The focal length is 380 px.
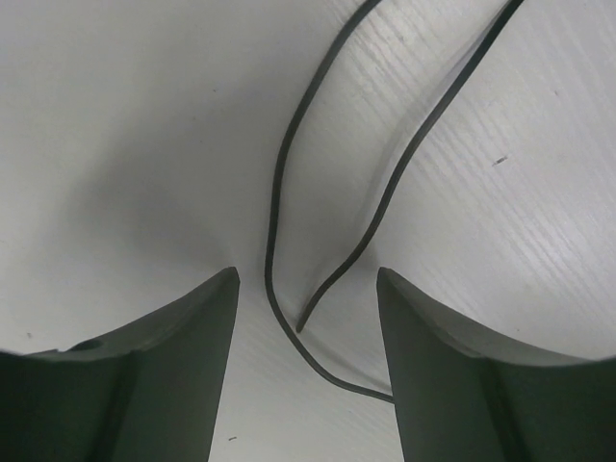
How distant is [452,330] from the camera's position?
0.085 m

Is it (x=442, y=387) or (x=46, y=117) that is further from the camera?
(x=46, y=117)

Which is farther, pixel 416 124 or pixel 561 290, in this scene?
pixel 561 290

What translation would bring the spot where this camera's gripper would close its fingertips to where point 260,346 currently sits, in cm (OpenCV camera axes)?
(-2.1, 3.4, 2.6)

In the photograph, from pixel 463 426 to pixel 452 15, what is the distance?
0.119 meters

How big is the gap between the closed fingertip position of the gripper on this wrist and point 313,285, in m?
0.013

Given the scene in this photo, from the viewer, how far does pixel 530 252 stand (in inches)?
6.10

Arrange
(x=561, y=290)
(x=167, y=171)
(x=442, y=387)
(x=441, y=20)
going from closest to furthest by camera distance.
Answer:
1. (x=442, y=387)
2. (x=441, y=20)
3. (x=167, y=171)
4. (x=561, y=290)

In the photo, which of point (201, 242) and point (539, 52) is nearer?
point (539, 52)

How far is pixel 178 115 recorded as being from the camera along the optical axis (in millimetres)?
132

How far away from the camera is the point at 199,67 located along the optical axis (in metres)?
0.126

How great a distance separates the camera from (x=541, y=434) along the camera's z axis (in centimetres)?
5.0

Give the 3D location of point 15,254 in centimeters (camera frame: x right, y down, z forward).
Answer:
(-12.2, 0.8, 15.5)

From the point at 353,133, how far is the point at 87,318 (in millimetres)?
142

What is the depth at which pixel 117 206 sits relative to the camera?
14.6 centimetres

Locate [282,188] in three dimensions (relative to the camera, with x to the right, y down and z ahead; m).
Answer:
(-0.010, -0.018, 0.143)

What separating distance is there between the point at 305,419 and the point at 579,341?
5.46 inches

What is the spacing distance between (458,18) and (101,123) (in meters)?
0.127

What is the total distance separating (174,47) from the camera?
0.124 m

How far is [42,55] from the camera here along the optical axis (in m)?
0.124

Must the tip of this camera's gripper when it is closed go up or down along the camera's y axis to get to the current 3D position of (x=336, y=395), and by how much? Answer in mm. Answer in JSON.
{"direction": "down", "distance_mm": 62}

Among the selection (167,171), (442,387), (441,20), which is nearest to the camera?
(442,387)

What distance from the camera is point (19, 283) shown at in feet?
0.526

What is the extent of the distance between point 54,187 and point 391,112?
0.130m

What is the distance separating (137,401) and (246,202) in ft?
0.300

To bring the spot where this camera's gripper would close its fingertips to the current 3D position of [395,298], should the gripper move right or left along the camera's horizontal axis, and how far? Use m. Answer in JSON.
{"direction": "right", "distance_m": 0.029}

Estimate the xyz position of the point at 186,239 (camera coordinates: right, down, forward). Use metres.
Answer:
(-0.050, 0.001, 0.152)
